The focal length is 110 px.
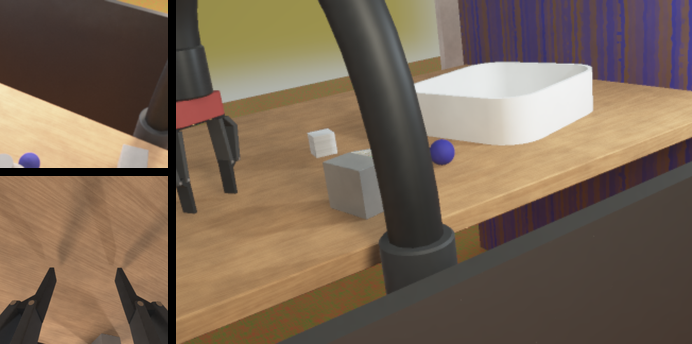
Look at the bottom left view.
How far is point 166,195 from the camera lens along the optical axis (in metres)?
0.094

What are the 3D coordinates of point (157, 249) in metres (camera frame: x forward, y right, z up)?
(0.124, 0.086, 0.013)

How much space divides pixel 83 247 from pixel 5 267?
11.6cm

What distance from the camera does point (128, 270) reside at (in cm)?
14.3

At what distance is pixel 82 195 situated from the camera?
0.319ft

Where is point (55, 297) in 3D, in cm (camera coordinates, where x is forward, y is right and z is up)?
(18.3, -5.0, -6.6)

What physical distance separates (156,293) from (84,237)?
14.5cm

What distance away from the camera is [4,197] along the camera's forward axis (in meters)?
0.101

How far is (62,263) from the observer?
14.2 cm

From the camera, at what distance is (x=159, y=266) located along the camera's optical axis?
5.40 inches

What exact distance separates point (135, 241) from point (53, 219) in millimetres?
93

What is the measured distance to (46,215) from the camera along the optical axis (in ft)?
0.356

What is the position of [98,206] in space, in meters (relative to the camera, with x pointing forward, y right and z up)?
(0.101, 0.014, 0.052)

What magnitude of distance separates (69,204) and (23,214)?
5.0cm

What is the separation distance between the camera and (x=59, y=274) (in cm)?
15.3

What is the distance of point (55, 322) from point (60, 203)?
237mm

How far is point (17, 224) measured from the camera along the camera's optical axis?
11.5cm
